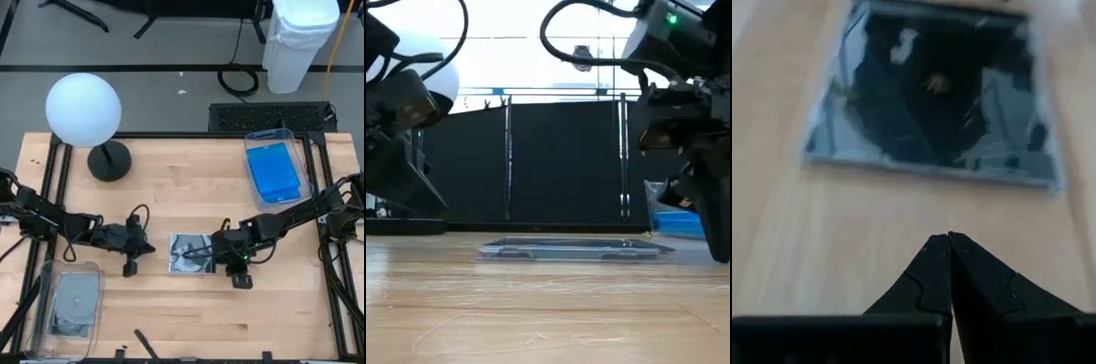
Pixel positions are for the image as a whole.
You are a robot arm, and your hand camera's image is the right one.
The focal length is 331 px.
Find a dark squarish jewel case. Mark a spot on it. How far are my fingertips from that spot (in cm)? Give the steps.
Where the fingertips would meet: pixel (944, 241), depth ≈ 11.0 cm
Dark squarish jewel case: pixel (936, 99), depth ≈ 19.1 cm
Forward = object depth - fingertip depth = 19.1 - 11.0 = 8.1 cm
Right of the fingertips ≈ 0.3 cm
Down from the fingertips ≈ -6.8 cm
Total distance = sqrt(forward^2 + right^2 + down^2) = sqrt(8.1^2 + 0.3^2 + (-6.8)^2) = 10.6 cm
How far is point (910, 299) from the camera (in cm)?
6.2
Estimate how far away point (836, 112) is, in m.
0.18
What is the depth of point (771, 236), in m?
0.14
